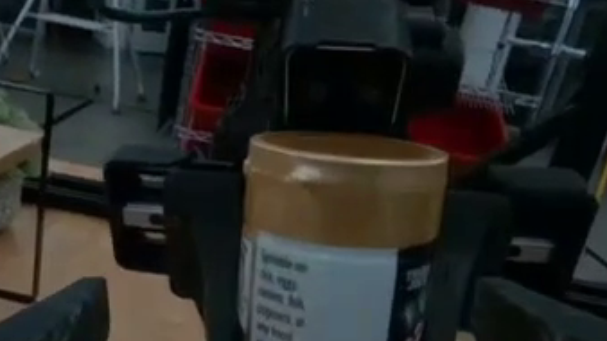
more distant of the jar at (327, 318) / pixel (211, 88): pixel (211, 88)
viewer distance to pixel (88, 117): 4.227 m
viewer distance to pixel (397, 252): 0.158 m
